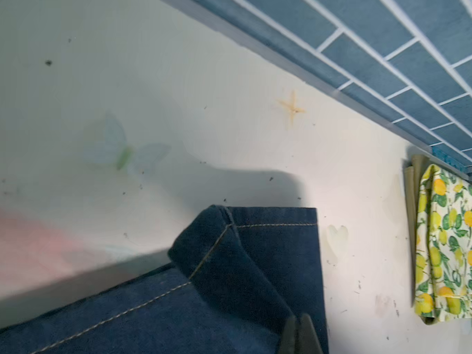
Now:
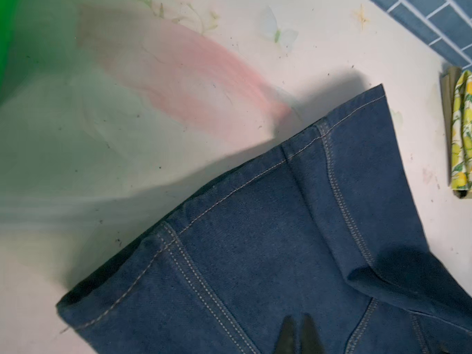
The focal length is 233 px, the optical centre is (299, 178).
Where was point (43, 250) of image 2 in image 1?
out of view
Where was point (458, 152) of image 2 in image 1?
[423, 266]
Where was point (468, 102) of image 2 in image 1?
[435, 204]
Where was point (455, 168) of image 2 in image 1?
[419, 287]
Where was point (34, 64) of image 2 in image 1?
out of view
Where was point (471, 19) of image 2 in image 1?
[439, 104]
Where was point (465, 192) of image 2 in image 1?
[432, 319]
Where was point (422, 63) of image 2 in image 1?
[381, 151]
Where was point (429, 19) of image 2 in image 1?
[389, 100]
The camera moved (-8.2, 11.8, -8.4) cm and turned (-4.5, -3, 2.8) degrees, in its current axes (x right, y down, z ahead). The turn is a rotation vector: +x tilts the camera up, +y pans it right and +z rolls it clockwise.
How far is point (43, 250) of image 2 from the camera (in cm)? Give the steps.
Match in image 1: out of view, so can't triangulate
Estimated depth ≈ 13.5 cm
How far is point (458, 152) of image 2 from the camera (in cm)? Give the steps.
Match in image 1: (423, 266)
Lens distortion: small, but non-square pixels can throw off triangulation
Estimated depth ≈ 38.8 cm
